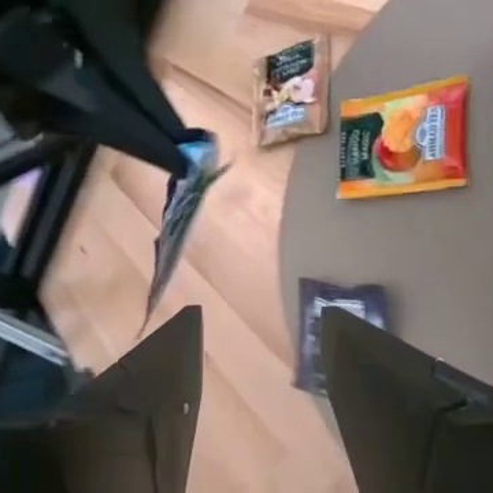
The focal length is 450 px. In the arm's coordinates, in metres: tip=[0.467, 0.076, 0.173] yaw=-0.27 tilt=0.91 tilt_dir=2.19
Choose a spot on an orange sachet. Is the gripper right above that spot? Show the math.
Orange sachet: at (404, 140)
Spot straight below the gripper: (479, 322)
Error right in the image ≈ -0.030 m
Error up in the image ≈ 0.108 m
Image right, in the arm's axes = (cos(yaw), sin(yaw)) = (cos(-0.27), sin(-0.27)) = (0.964, -0.267)
Image up, in the arm's axes = (-sin(yaw), cos(yaw)) = (0.267, 0.964)
Move = error right * image right + error up * image up = -0.030 * (0.964, -0.267) + 0.108 * (0.267, 0.964) = (0.000, 0.112) m
New position = tip + move = (0.467, 0.076) + (0.000, 0.112) = (0.467, 0.188) m
Length of the move = sqrt(0.000^2 + 0.112^2) = 0.112 m
Lined up (within 0.02 m)? 0.112 >= 0.02, so no
